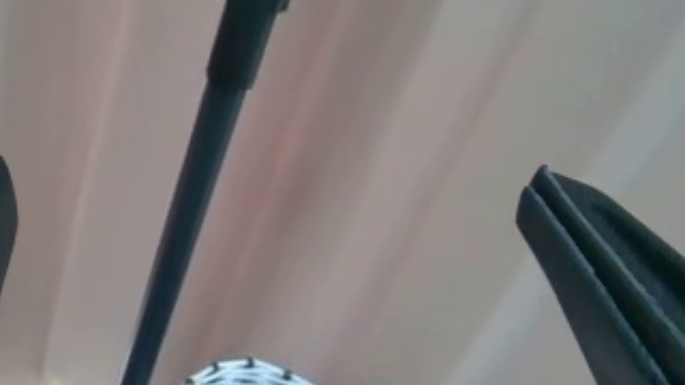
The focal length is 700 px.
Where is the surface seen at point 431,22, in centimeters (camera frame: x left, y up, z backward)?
(-6.4, 12.7, -54.2)

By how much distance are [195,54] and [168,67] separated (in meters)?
0.025

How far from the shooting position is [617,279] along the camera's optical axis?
0.120m

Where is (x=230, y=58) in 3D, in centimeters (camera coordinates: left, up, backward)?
(5.4, 6.4, -33.0)

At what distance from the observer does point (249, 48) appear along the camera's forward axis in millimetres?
327

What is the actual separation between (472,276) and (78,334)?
1.329 ft

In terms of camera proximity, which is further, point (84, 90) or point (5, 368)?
point (5, 368)

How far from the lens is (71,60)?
0.525 meters

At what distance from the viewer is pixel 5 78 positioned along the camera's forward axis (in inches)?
20.77

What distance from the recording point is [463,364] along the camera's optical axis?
769 mm

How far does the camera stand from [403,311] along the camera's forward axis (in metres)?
0.717

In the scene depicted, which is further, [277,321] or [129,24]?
[277,321]

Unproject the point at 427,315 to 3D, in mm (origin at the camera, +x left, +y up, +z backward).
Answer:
(-83, -125, -723)

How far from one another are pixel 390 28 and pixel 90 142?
260mm

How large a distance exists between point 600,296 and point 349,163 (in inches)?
19.19

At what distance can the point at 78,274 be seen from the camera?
646 mm

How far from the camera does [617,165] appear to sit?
0.635 m

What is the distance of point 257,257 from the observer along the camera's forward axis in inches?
25.90

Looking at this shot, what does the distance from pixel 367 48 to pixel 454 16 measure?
6.7cm

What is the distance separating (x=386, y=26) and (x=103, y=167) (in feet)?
0.858
